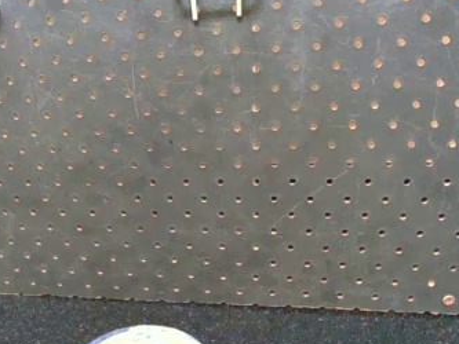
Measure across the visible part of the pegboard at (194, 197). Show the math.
Physical span ≈ 20.7 cm
Edge pixels: (194, 24), (194, 300)
Span in pixels = 300 - 24 = 276 px
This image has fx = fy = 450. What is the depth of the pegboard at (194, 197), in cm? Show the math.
Depth = focal length · physical span / span in pixels = 450 · 20.7 / 276 = 33.8 cm
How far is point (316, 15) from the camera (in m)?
0.286
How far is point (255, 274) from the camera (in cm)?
35.6
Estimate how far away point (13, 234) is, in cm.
38.2
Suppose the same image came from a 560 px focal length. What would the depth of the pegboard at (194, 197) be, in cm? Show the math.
Depth = focal length · physical span / span in pixels = 560 · 20.7 / 276 = 42.0 cm
